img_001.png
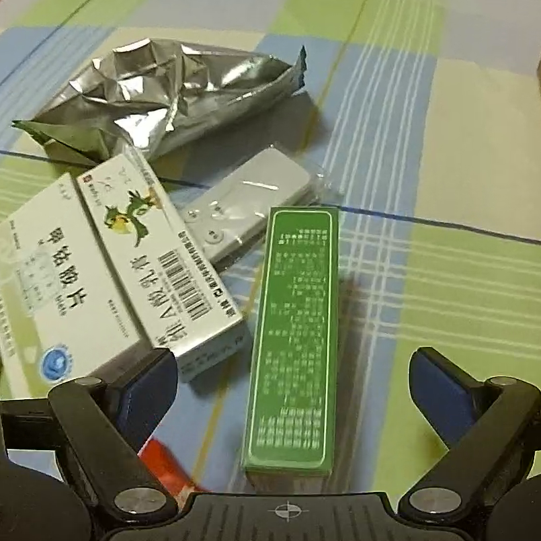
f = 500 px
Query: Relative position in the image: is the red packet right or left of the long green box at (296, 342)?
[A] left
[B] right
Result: A
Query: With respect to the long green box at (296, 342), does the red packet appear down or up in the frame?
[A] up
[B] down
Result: B
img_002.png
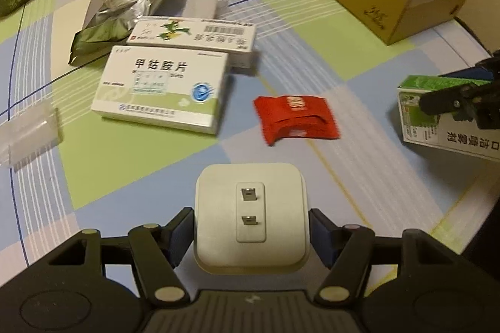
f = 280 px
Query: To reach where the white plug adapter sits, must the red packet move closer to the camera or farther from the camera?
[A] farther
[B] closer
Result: B
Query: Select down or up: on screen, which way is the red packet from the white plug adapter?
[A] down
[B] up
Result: B
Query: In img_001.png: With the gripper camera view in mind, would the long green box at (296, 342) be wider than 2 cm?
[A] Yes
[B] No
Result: A
